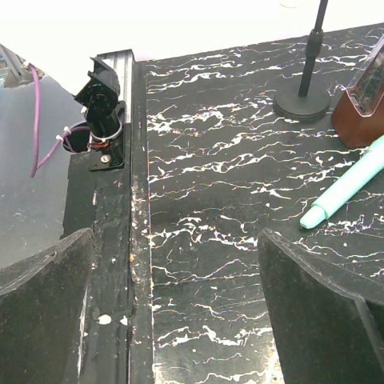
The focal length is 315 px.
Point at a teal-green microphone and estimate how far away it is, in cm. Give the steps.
Position in the image: (357, 180)
Edges: (345, 171), (360, 189)
Span in the image = sqrt((360 - 345)**2 + (189 - 171)**2) = 23 px
Actual span ~ 3.5 cm
Distance from the camera = focal length * actual span / span in the image = 315 * 3.5 / 23 = 47.9 cm
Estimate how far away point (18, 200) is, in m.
0.592
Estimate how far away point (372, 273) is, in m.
0.426
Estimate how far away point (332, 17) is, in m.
0.795
